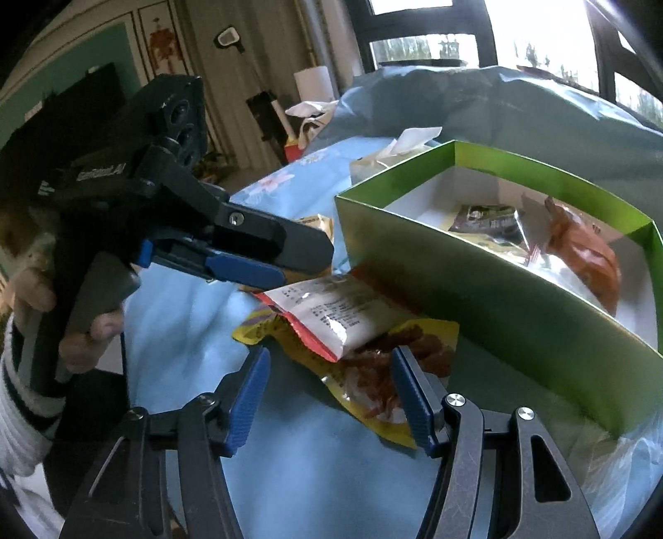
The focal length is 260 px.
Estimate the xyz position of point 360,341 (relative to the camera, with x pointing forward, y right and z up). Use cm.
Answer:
(13.4, 1.7, -3.1)

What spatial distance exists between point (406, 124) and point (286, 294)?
57.1 centimetres

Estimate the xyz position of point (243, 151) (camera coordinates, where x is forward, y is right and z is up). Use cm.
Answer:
(193.9, -75.4, 116.0)

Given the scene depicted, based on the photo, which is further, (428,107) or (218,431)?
(428,107)

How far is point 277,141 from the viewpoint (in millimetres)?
1208

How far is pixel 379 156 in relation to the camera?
276 mm

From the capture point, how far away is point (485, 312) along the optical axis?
12.6 cm

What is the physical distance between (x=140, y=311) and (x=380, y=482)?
11.54 inches

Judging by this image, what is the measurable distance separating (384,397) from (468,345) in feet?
0.213

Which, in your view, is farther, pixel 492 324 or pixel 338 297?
pixel 338 297

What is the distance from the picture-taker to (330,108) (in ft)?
2.128

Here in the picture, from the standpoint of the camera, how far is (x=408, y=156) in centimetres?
26.9

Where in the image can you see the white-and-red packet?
(332, 311)

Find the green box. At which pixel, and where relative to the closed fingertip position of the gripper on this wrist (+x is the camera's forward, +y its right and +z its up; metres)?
(477,282), offset (-0.009, 0.078, 0.037)

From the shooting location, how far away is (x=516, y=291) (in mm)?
101

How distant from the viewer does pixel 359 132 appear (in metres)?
0.613

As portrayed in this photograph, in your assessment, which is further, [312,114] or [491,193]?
[312,114]

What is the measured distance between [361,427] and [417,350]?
2.03 inches

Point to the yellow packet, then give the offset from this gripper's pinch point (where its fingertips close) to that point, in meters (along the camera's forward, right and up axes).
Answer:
(373,373), offset (0.009, 0.024, -0.015)

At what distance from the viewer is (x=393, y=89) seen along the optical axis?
510mm
